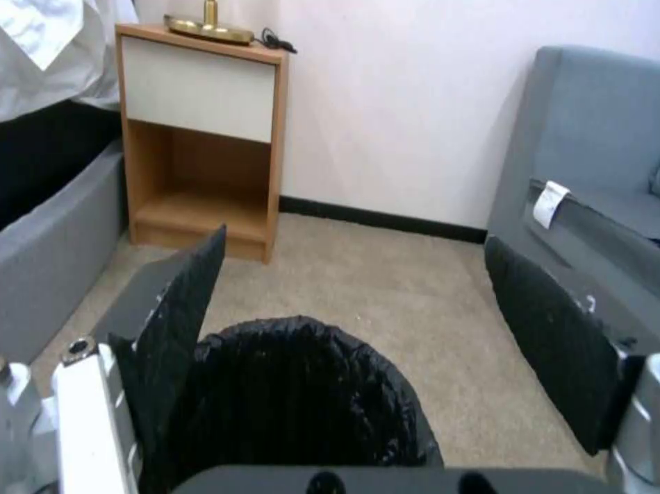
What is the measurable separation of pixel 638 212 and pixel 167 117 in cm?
118.7

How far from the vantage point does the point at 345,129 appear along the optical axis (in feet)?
3.958

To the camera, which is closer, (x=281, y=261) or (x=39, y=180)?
(x=39, y=180)

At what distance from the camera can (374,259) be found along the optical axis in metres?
1.129

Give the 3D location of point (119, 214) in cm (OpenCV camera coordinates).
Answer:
(-57.4, -6.8, 92.0)

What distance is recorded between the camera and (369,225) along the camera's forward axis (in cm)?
131.8

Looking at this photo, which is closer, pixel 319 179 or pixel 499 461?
pixel 499 461

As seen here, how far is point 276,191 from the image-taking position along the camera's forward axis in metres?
1.046

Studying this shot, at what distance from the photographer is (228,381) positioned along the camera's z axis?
1.198ft

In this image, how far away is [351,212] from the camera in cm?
130.8

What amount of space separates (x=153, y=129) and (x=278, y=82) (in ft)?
1.414

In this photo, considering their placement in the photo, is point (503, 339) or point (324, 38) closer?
point (503, 339)

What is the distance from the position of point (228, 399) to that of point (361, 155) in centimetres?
97.5

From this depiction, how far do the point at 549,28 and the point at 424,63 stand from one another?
411mm

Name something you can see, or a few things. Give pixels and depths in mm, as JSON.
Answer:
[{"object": "bin", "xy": [294, 393], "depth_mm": 400}]

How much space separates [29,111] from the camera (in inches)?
24.02

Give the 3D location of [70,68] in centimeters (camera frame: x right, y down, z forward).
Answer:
(-46.8, -24.2, 60.7)

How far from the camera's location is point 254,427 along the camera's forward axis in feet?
1.299
